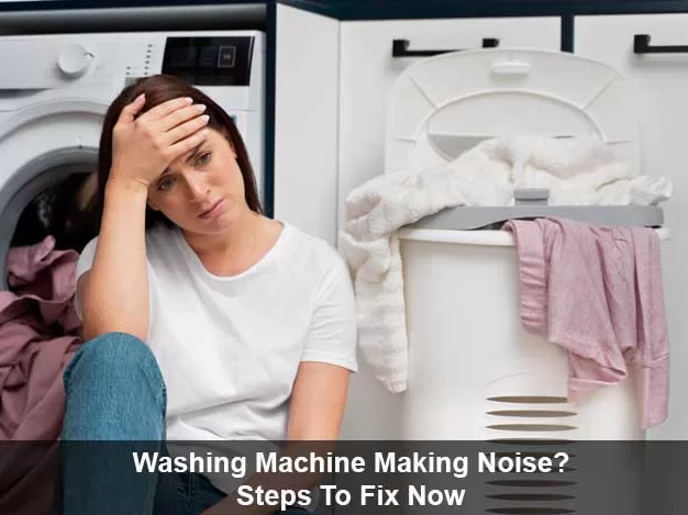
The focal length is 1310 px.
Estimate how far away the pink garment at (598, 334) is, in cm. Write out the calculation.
Edges: (644, 228), (644, 429)
Actual size ≈ 28.6 cm
Apparent size = 429 - 228 = 201 px
Distance from the camera = focal length × actual size / apparent size = 1310 × 28.6 / 201 = 186.4 cm
